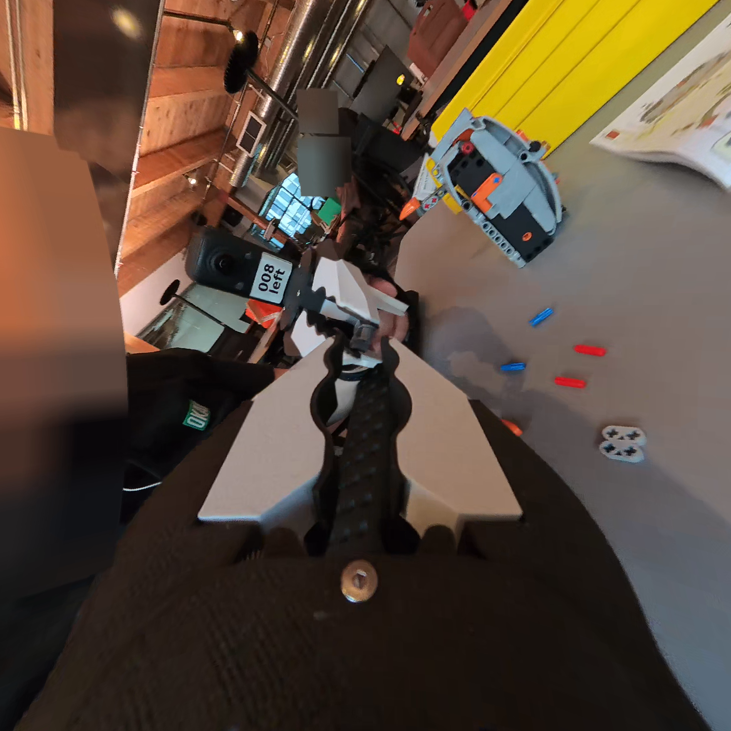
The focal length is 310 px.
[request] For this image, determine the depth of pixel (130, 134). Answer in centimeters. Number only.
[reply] 285.5
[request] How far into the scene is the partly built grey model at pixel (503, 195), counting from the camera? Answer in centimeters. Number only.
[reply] 23.8
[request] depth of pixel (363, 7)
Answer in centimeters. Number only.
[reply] 487.9
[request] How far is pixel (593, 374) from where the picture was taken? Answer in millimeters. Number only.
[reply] 172
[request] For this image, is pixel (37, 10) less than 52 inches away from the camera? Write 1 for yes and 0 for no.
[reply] 0
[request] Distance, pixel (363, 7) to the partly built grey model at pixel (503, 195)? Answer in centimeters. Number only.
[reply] 718.6
